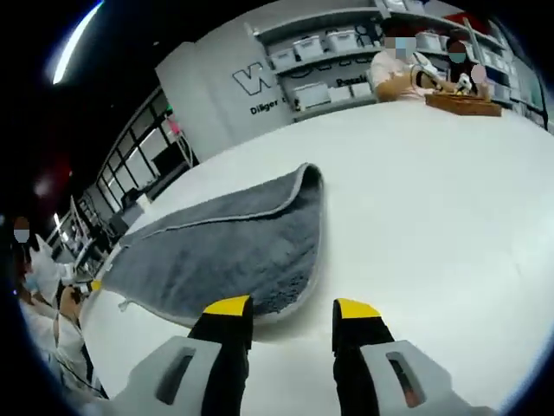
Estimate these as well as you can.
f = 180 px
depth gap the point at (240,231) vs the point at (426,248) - 11 cm.
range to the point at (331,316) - 12 cm.
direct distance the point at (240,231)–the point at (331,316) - 16 cm.
